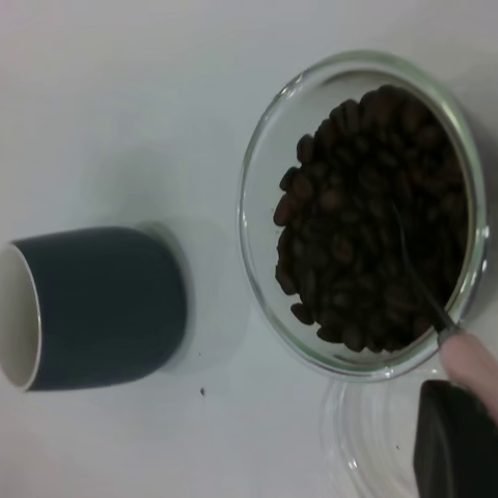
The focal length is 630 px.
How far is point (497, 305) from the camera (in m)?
0.22
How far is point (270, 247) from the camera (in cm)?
20.3
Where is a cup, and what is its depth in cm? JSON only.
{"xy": [88, 303], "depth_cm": 31.6}
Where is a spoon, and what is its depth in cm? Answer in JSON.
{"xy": [470, 365], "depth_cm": 12.6}
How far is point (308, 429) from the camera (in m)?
0.29
